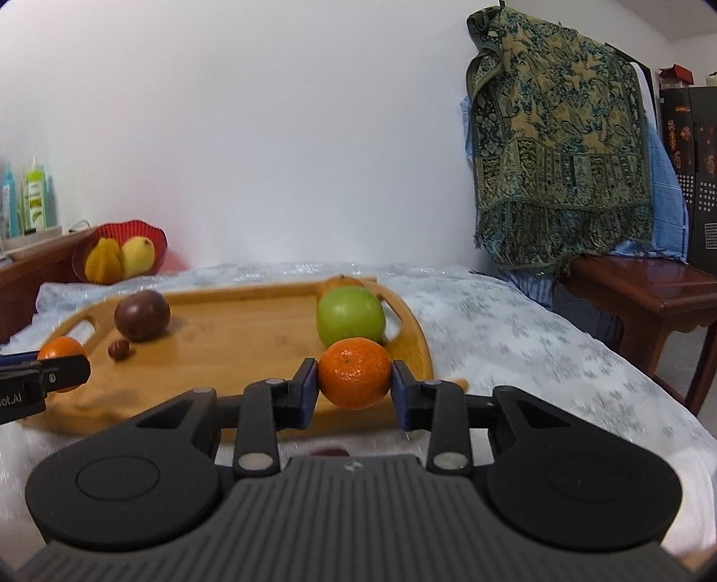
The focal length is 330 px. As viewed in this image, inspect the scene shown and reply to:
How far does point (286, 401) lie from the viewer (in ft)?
0.32

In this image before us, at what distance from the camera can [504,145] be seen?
643mm

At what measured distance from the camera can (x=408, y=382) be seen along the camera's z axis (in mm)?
112

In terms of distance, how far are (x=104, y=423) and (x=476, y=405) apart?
0.759 feet

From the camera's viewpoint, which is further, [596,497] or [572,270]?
[572,270]

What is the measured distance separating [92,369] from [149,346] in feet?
0.23

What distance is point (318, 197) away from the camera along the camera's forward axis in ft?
2.35

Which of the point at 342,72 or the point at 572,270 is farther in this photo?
the point at 342,72

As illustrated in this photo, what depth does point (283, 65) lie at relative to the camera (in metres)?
0.62

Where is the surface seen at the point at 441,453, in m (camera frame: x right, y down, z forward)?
(0.018, 0.034, 0.061)

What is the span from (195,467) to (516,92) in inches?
31.61

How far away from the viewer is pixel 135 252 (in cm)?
52.0

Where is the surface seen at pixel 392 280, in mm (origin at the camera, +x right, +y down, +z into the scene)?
(61, -8, 544)

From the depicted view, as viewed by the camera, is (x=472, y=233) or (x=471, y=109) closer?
(x=471, y=109)

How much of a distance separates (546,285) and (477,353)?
1.498ft

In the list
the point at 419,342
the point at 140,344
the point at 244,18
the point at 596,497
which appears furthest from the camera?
the point at 244,18

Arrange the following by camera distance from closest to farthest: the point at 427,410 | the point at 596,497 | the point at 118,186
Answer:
the point at 596,497 → the point at 427,410 → the point at 118,186

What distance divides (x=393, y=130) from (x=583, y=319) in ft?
2.04

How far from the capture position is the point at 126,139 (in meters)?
0.62

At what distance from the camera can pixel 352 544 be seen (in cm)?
3.7

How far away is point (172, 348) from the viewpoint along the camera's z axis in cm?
29.3

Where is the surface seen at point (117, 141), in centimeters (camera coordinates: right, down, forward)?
(-58.8, -35.8, 61.4)
